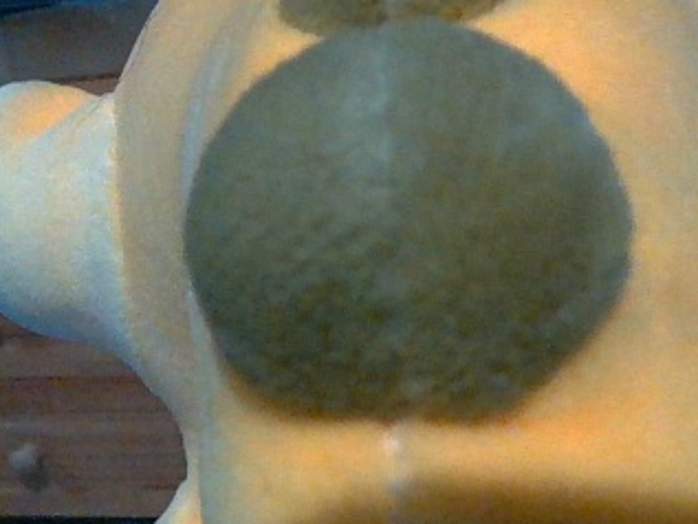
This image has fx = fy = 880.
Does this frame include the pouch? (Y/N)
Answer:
N
Tell me how far it is between the surface at (569, 368) and the surface at (49, 12). I need it in inches. Round it. Just the number.
Answer:
37
Locate a plush toy with one point.
Answer:
(494, 357)
How far does the camera sit from the surface at (500, 117)? I need it in inches. Round it. Just the number.
Answer:
2
